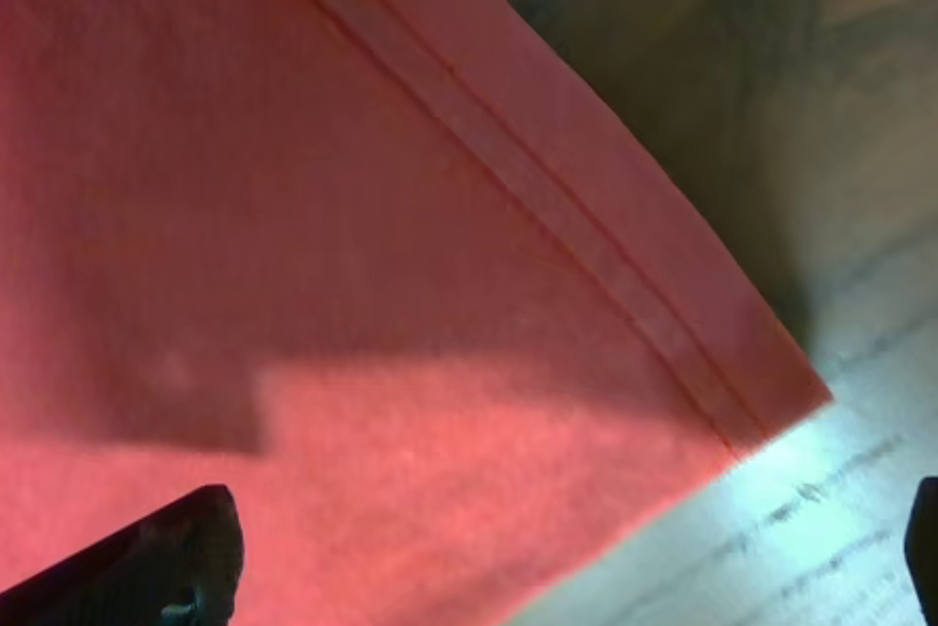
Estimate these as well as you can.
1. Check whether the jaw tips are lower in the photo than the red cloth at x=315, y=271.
yes
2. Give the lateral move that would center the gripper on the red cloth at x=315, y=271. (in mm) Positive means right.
-39
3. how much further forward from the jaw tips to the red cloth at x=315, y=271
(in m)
0.024
